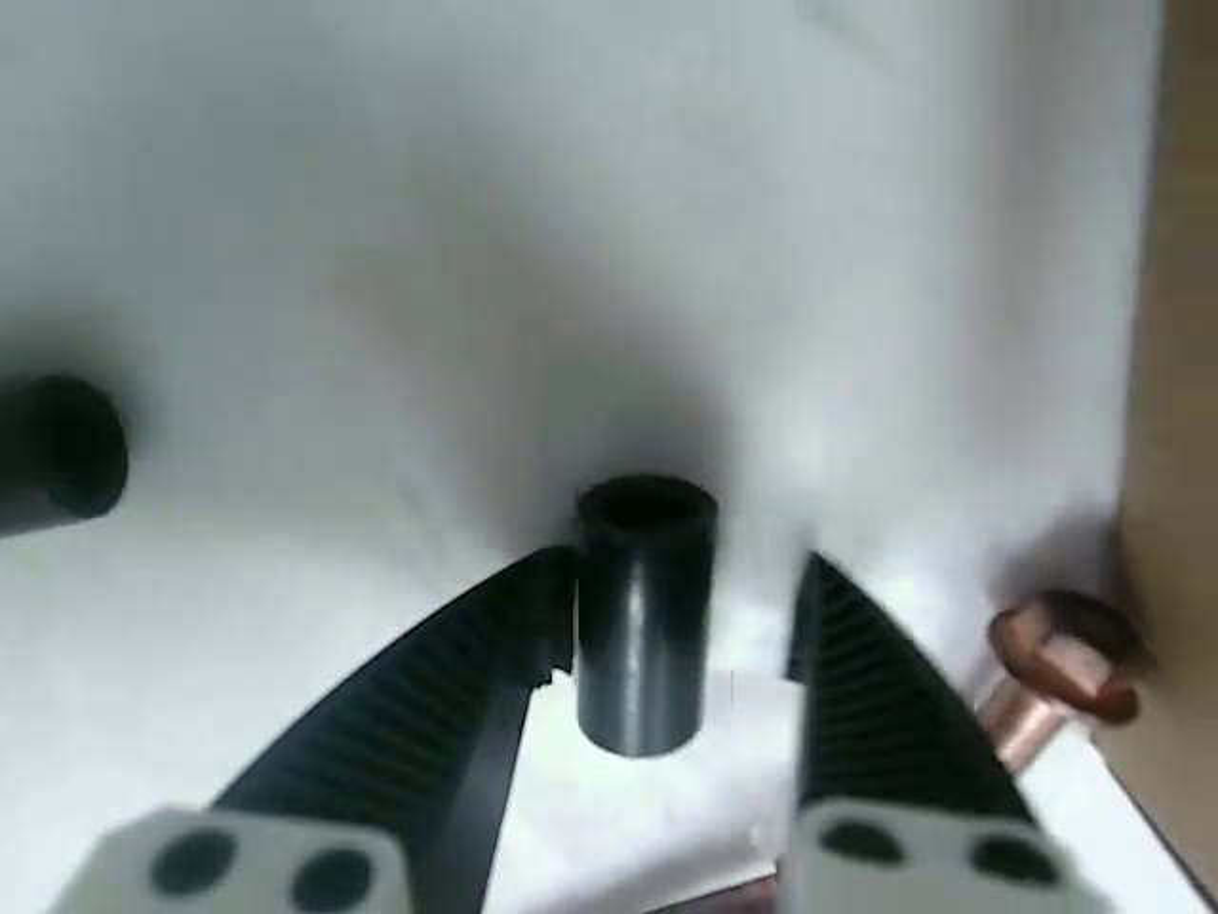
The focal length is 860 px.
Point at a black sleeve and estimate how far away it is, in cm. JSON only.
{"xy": [648, 615], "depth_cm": 11.8}
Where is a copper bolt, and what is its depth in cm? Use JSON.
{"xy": [1055, 678], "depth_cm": 12.8}
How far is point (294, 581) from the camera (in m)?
0.127
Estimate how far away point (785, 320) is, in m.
0.110
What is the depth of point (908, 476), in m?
0.120
